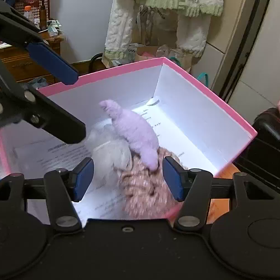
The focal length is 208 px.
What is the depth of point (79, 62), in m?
1.553
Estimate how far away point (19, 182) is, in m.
0.080
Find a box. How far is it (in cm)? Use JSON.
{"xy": [103, 74], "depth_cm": 29.1}
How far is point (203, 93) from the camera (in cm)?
30.5
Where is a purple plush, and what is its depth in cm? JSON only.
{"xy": [133, 131], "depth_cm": 26.5}
